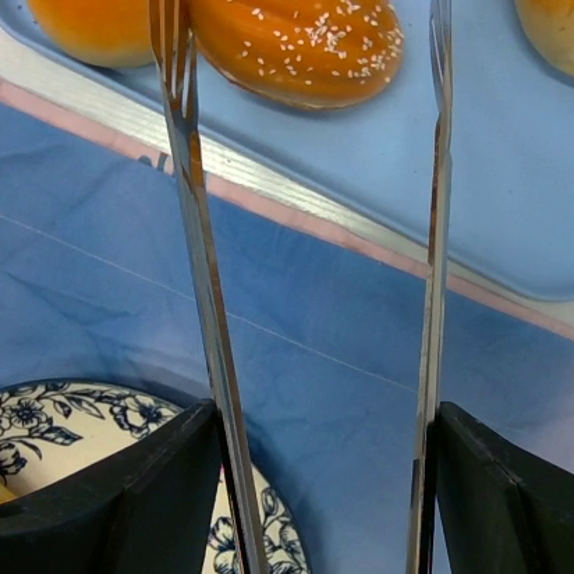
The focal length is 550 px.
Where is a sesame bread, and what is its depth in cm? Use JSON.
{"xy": [301, 42], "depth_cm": 19.1}
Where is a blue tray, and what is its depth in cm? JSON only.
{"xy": [510, 181], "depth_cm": 23.9}
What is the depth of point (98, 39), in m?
0.21
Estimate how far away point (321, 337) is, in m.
0.25
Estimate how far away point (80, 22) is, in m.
0.21
